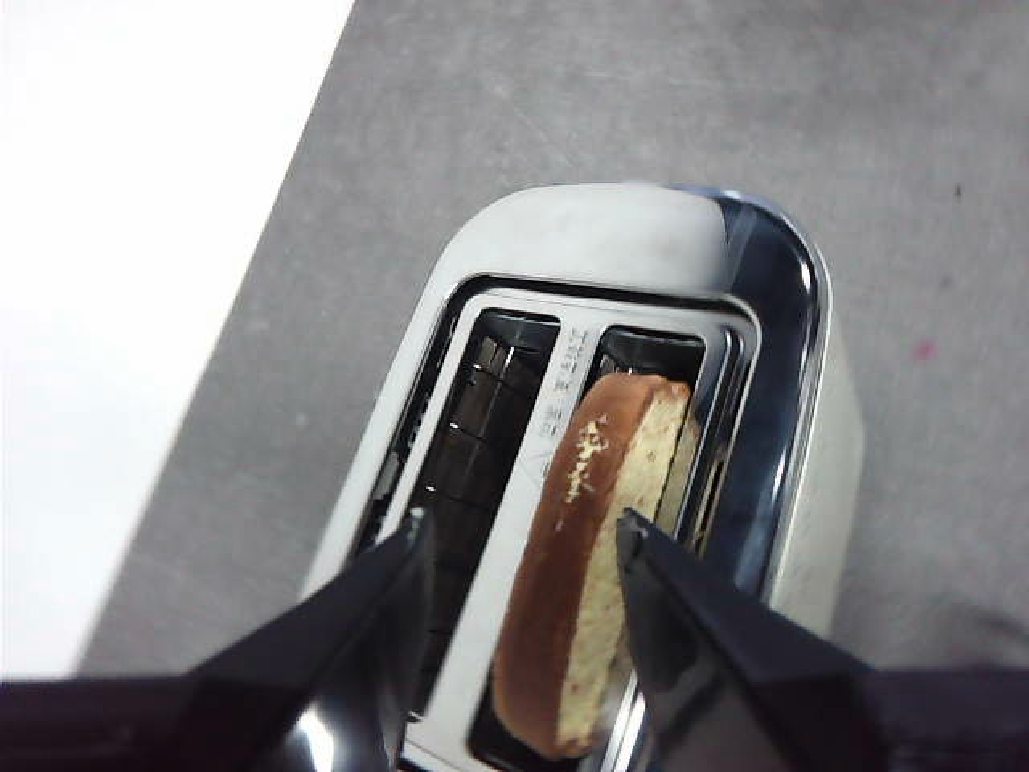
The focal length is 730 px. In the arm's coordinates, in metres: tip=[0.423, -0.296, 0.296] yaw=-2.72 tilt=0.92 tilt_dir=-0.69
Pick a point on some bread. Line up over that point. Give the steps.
Bread: at (598, 547)
Where the gripper would land: (822, 656)
Gap right in the picture ≈ -0.008 m
Gap up in the picture ≈ 0.008 m
Picture right, in the arm's axes = (cos(yaw), sin(yaw)) = (cos(-2.72), sin(-2.72)) = (-0.912, -0.409)
Picture up, in the arm's axes = (-sin(yaw), cos(yaw)) = (0.409, -0.912)
Move = gap right · picture right + gap up · picture up = -0.008 · (-0.912, -0.409) + 0.008 · (0.409, -0.912) = (0.011, -0.004) m
Goal = tip + move = (0.423, -0.296) + (0.011, -0.004) = (0.434, -0.300) m
Distance to move = √(0.011² + (-0.004)²) = 0.012 m
Lined up to begin with (within 0.02 m)? 0.012 < 0.02, so yes
